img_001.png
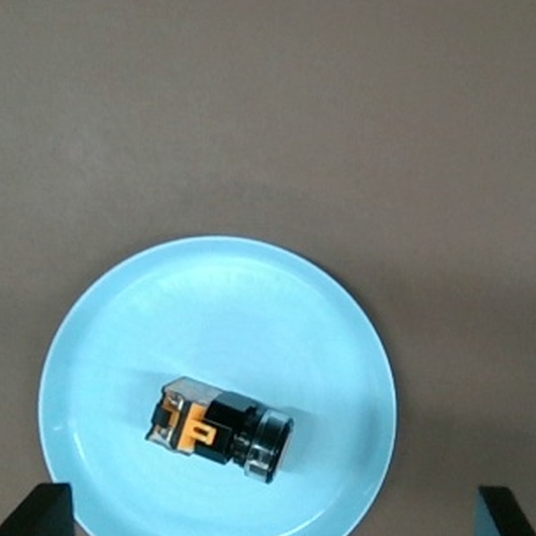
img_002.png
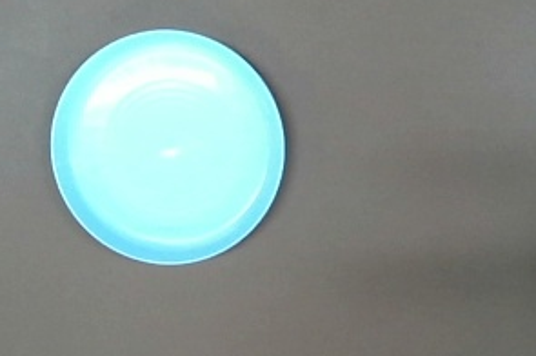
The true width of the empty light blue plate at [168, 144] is 18.9 centimetres.
